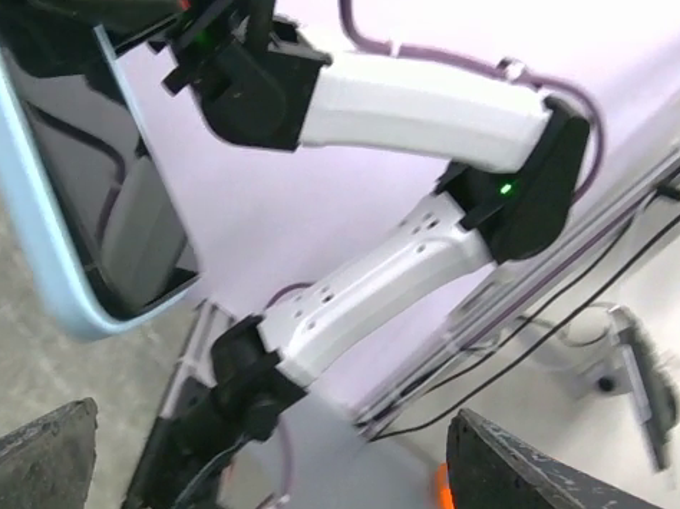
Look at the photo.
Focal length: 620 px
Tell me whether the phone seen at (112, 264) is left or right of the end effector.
left
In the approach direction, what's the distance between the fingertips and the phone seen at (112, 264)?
around 0.029 m
